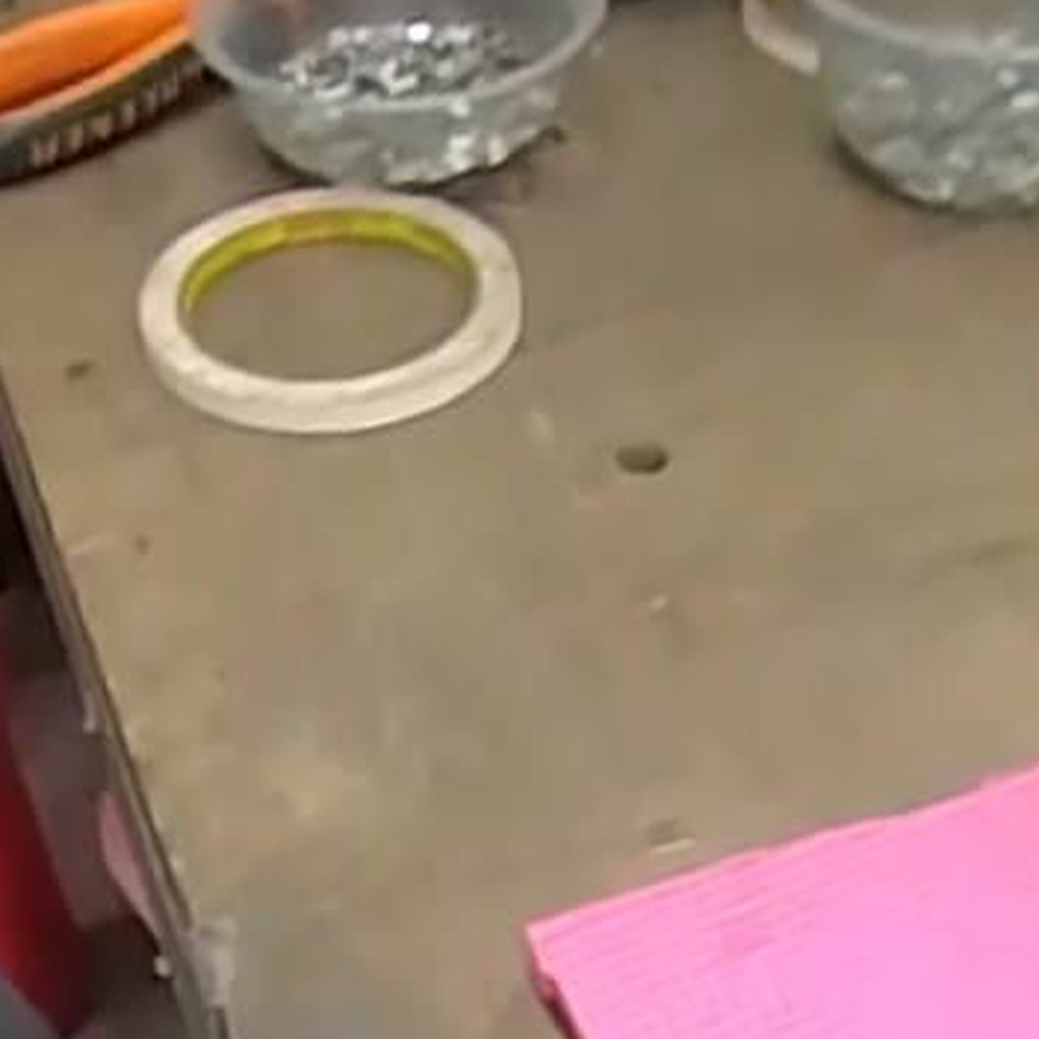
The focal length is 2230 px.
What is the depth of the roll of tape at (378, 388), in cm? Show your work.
Opposite edges: (137, 312), (521, 312)
True size ≈ 10.2 cm
Size in pixels = 521 - 137 = 384 px
Distance = focal length × true size / size in pixels = 2230 × 10.2 / 384 = 59.2 cm
